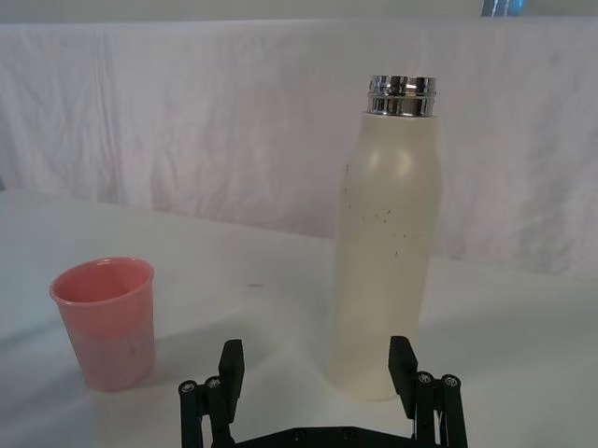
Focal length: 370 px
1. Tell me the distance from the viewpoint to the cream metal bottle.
Around 0.212 meters.
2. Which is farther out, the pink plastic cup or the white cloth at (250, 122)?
The white cloth.
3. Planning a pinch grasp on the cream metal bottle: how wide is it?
Around 0.059 meters.
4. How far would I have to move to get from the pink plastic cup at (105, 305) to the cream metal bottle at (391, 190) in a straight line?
Around 0.195 meters.
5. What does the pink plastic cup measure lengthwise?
Around 0.099 meters.
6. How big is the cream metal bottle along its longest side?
Around 0.220 meters.
